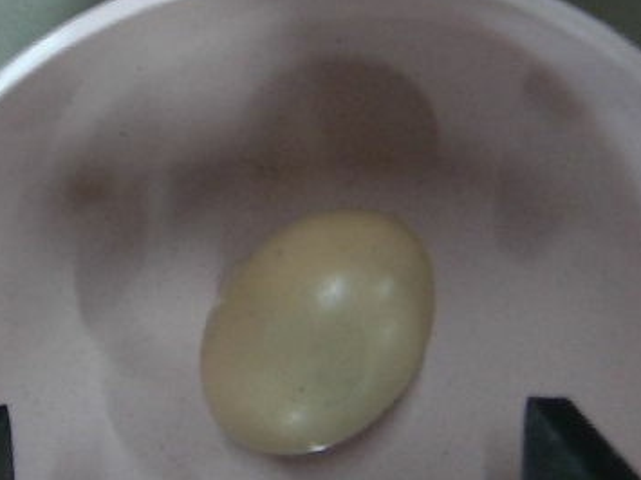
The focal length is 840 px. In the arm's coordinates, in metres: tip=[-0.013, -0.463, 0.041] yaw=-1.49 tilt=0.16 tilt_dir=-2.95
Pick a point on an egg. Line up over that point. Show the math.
Egg: pixel (318, 331)
Going straight down, the gripper lands at: (257, 401)
Offset right in the picture ~ 0.012 m
Offset up in the picture ~ 0.015 m
Picture right, in the arm's axes = (cos(yaw), sin(yaw)) = (cos(-1.49), sin(-1.49)) = (0.081, -0.997)
Picture up, in the arm's axes = (-sin(yaw), cos(yaw)) = (0.997, 0.081)
Move = offset right * picture right + offset up * picture up = 0.012 * (0.081, -0.997) + 0.015 * (0.997, 0.081) = (0.016, -0.011) m
Target = tip + move = (-0.013, -0.463) + (0.016, -0.011) = (0.003, -0.474) m
Distance to move = sqrt(0.016**2 + (-0.011)**2) = 0.019 m
Lined up before moving (within 0.02 m)? 0.019 < 0.02, so yes
